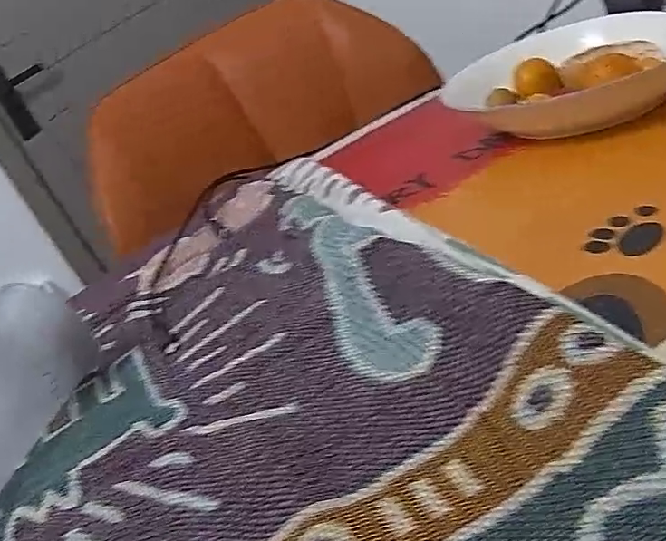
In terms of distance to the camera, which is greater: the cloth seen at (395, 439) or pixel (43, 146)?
pixel (43, 146)

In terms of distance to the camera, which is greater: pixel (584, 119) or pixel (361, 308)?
pixel (584, 119)

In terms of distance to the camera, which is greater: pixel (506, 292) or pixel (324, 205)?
pixel (324, 205)

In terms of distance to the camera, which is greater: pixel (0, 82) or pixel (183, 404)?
pixel (0, 82)

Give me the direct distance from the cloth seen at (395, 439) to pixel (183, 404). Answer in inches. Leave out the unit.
5.3

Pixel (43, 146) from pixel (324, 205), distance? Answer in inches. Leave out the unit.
54.2

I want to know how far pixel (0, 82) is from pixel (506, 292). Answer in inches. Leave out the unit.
64.3

